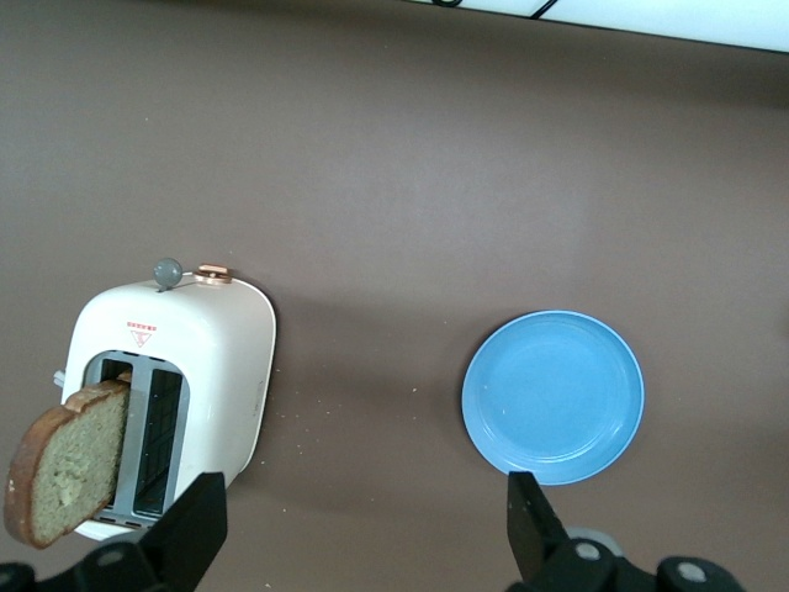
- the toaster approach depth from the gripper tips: 214 mm
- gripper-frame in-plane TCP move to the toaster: 153 mm to the left; 18 mm up
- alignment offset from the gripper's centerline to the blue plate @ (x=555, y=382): 186 mm to the right; 62 mm down
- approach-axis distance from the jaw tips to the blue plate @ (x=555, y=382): 369 mm
